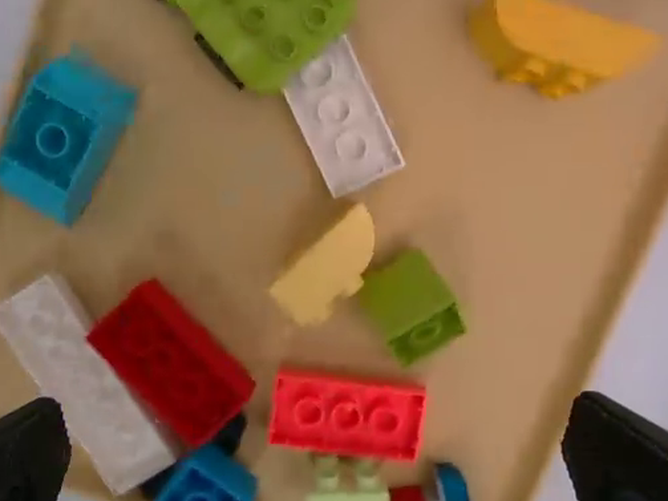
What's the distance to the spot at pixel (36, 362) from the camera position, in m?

0.220

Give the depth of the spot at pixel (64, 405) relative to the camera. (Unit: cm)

22.2

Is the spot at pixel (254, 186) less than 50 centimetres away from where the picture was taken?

Yes.

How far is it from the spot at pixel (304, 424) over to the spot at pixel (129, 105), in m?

0.154

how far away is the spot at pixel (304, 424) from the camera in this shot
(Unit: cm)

22.4

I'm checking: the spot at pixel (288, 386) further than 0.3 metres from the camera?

No.

